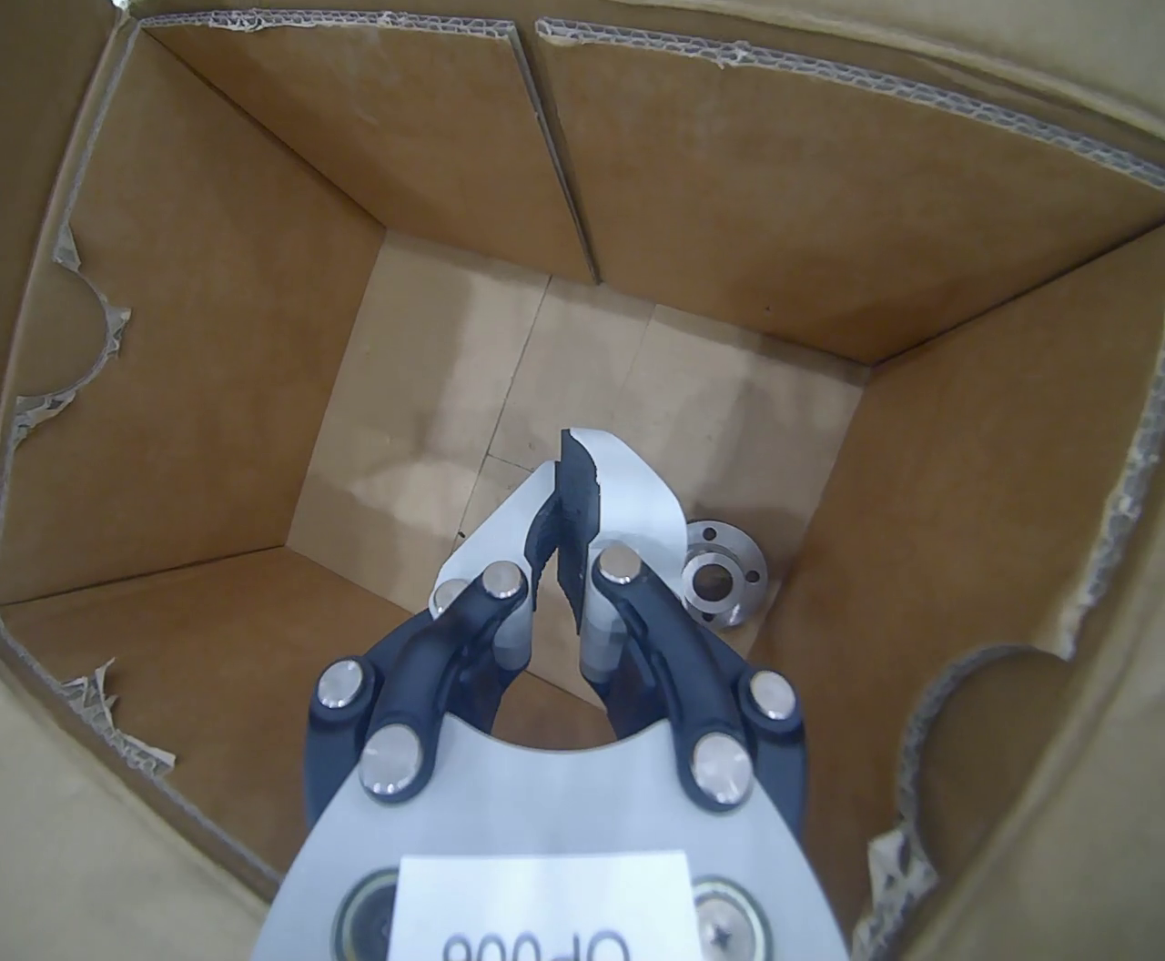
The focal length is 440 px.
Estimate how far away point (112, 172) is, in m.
0.146
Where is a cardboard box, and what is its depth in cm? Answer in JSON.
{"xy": [265, 405], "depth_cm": 23.1}
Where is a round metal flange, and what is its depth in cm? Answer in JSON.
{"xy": [725, 571], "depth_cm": 22.3}
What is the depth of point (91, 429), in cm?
15.6
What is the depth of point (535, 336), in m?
0.251
